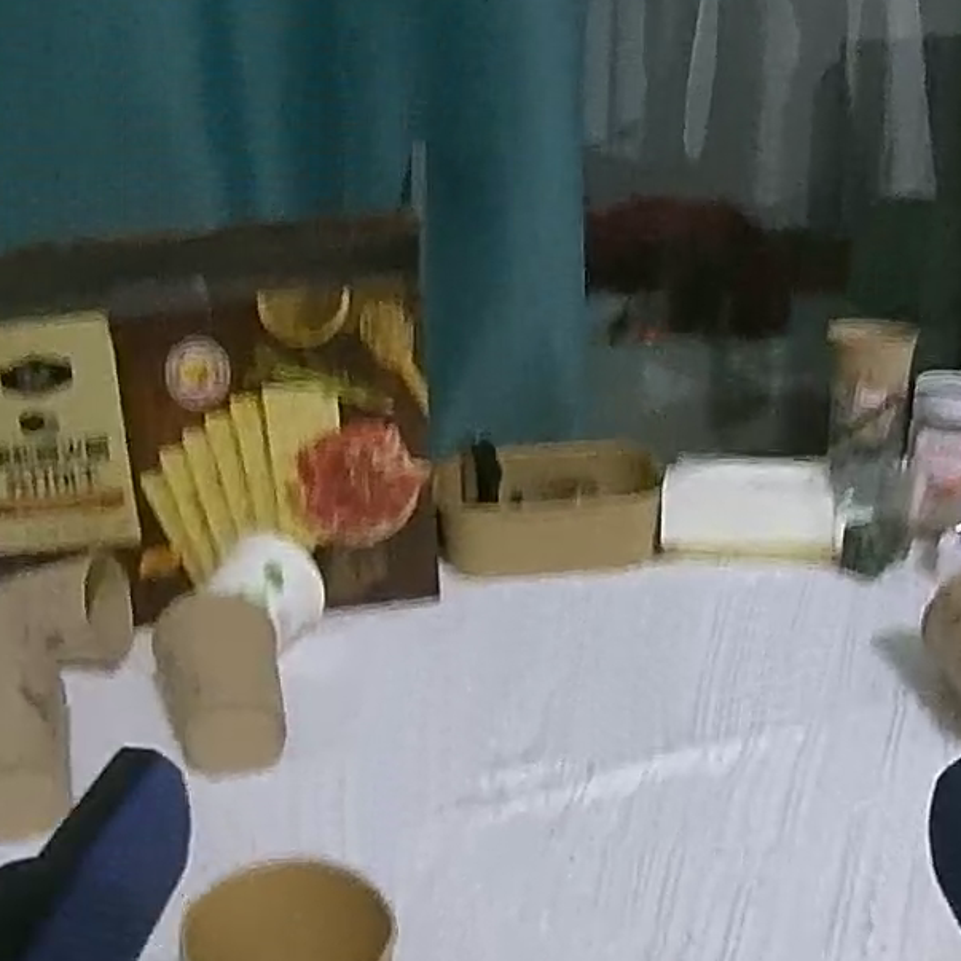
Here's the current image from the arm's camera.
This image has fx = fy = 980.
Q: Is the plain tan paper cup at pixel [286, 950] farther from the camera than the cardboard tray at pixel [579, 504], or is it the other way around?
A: The cardboard tray is further.
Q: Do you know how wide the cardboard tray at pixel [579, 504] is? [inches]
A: It measures about 6.1 inches.
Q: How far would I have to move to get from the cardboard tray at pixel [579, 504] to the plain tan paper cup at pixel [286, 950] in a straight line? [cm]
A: Around 41.2 centimetres.
